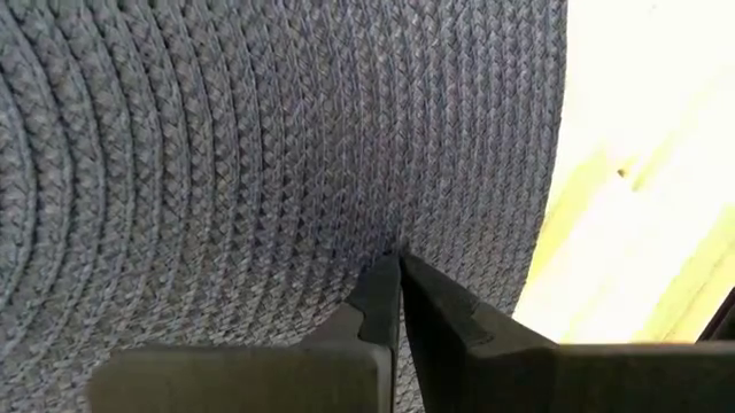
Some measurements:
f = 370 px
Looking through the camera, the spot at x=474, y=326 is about 6.5 centimetres away.
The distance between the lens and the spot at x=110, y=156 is 7.1 centimetres.
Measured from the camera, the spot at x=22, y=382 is 7.9 centimetres away.
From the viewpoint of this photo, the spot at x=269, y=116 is 8.0 centimetres away.
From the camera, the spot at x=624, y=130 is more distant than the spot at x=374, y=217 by 2.8 centimetres.
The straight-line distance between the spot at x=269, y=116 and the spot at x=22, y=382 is 7.8 centimetres.
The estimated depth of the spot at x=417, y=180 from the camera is 9.7 centimetres.
